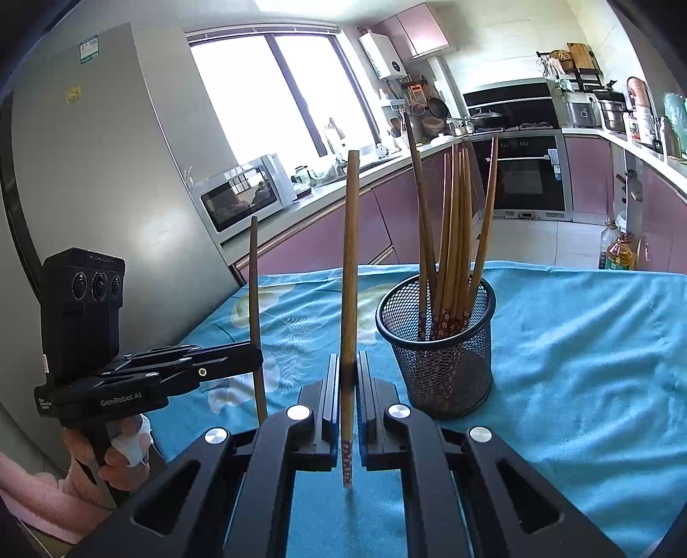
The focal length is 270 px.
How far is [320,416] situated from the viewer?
0.078 meters

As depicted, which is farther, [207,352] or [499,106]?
[499,106]

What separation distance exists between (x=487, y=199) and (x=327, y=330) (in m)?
0.273

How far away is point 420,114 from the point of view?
7.333 feet

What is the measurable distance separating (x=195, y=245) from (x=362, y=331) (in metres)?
0.514

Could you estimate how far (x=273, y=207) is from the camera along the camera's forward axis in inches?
40.39

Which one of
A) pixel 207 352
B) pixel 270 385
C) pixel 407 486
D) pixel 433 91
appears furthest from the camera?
pixel 433 91

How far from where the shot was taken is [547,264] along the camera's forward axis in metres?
1.312

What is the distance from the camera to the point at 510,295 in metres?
0.279

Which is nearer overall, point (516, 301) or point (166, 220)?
point (516, 301)

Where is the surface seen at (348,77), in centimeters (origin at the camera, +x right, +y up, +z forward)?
(4.5, 187.3, 192.4)

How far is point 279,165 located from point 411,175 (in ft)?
2.482

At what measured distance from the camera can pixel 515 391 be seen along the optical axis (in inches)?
7.01

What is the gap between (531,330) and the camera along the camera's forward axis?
0.730ft

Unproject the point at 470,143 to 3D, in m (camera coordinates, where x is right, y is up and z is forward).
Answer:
(1.064, 1.169, 1.853)

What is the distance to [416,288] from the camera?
0.724 ft

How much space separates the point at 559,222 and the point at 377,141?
1.764m

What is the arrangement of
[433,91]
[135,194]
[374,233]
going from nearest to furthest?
[135,194] < [374,233] < [433,91]

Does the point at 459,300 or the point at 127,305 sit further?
the point at 127,305

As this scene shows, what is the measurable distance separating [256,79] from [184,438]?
1.961 meters

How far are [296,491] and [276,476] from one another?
183mm

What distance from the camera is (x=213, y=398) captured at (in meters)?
0.321

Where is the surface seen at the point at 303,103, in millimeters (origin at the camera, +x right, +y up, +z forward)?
(-296, 1317, 1642)
